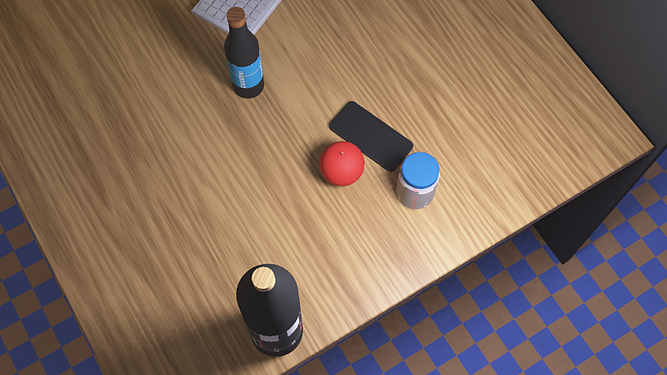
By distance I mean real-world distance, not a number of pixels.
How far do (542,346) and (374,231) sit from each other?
2.807ft

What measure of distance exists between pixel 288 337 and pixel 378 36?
25.18 inches

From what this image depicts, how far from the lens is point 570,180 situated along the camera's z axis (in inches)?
59.51

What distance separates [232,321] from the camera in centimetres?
141.1

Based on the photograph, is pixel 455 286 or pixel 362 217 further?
pixel 455 286

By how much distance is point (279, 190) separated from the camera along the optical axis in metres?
1.501

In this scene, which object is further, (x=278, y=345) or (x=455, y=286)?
(x=455, y=286)

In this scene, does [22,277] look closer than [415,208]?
No

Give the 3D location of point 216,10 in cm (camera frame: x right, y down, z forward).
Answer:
(-22.7, -34.3, 162.7)

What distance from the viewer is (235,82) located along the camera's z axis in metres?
1.526

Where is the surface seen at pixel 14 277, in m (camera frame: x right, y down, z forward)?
(-0.828, 0.235, 2.183)

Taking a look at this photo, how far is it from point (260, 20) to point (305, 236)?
0.446m

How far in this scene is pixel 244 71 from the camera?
1479mm

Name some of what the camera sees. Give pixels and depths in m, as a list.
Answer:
- phone [371, 136]: 1.534 m
- jar [417, 180]: 1.396 m
- bottle [271, 309]: 1.155 m

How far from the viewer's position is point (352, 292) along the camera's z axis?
1.430 metres

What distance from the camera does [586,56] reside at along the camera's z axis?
1.612 m

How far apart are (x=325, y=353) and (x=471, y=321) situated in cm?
38.1

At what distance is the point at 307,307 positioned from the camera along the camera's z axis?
1.420m
